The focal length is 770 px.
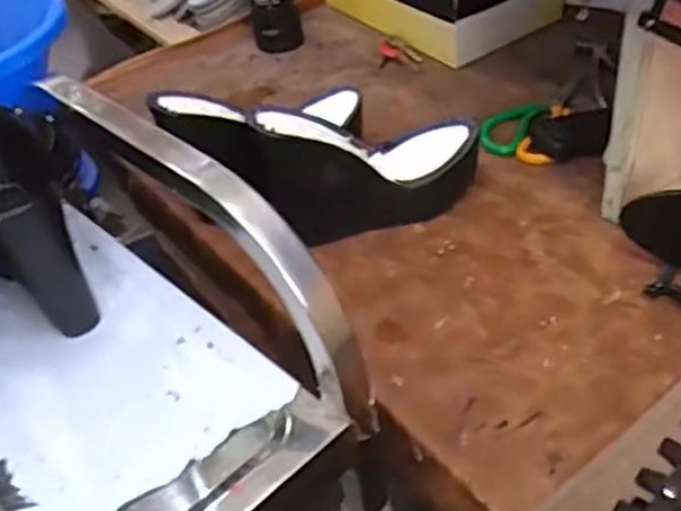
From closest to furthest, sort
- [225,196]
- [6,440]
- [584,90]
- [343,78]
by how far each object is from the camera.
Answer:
[225,196] → [6,440] → [584,90] → [343,78]

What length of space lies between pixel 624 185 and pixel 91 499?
1.637ft

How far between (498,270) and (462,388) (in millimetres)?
136

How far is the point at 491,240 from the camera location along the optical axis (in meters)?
0.70

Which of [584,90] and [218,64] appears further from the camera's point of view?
[218,64]

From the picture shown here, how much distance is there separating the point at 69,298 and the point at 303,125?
243 mm

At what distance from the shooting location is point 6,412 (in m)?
0.58

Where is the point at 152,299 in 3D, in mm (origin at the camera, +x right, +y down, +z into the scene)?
(-153, 36, 635)

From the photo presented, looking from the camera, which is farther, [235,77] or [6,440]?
[235,77]

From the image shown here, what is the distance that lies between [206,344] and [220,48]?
595mm

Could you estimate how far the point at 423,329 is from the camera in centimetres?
63.3

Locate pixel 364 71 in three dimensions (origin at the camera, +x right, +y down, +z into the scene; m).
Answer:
(0.031, -0.236, 0.985)

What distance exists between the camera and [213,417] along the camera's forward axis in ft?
1.78

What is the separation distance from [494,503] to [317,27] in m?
0.77

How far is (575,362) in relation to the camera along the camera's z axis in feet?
1.92

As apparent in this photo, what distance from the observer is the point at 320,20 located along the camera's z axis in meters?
1.10

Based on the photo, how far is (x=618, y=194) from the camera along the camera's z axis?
26.69 inches

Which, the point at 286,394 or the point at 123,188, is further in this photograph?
the point at 123,188

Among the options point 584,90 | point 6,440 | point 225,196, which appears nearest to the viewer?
point 225,196

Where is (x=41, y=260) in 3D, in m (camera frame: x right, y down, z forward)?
(-0.218, 0.004, 0.572)

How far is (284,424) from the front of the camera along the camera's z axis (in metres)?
0.53

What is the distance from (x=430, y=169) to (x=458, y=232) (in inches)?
2.59

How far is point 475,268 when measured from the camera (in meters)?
0.68
